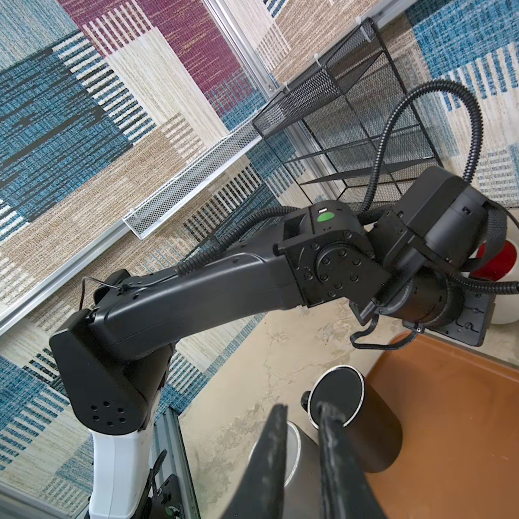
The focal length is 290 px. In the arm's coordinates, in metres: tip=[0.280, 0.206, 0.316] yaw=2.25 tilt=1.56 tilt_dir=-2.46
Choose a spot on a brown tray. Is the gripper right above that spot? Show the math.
Brown tray: at (513, 447)
Going straight down, the gripper lands: below the image
Offset right in the image ≈ 0.065 m
Offset up in the image ≈ 0.117 m
Image right, in the arm's axes = (cos(yaw), sin(yaw)) = (cos(2.25), sin(2.25)) = (-0.628, 0.778)
Image up, in the arm's axes = (-sin(yaw), cos(yaw)) = (-0.778, -0.628)
Move = offset right × image right + offset up × image up = 0.065 × (-0.628, 0.778) + 0.117 × (-0.778, -0.628) = (-0.132, -0.023) m
Goal = tip + move = (0.280, 0.206) + (-0.132, -0.023) = (0.148, 0.183) m
Distance to move = √((-0.132)² + (-0.023)²) = 0.134 m
Lined up (within 0.02 m)? 0.134 ≥ 0.02, so no
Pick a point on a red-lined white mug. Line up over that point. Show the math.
Red-lined white mug: at (504, 267)
Going straight down, the gripper lands: below the image
Offset right in the image ≈ 0.167 m
Offset up in the image ≈ 0.261 m
Image right, in the arm's axes = (cos(yaw), sin(yaw)) = (cos(2.25), sin(2.25)) = (-0.628, 0.778)
Image up, in the arm's axes = (-sin(yaw), cos(yaw)) = (-0.778, -0.628)
Move = offset right × image right + offset up × image up = 0.167 × (-0.628, 0.778) + 0.261 × (-0.778, -0.628) = (-0.308, -0.034) m
Goal = tip + move = (0.280, 0.206) + (-0.308, -0.034) = (-0.028, 0.172) m
Distance to move = √((-0.308)² + (-0.034)²) = 0.310 m
Lined up to begin with (within 0.02 m)? 0.310 ≥ 0.02, so no
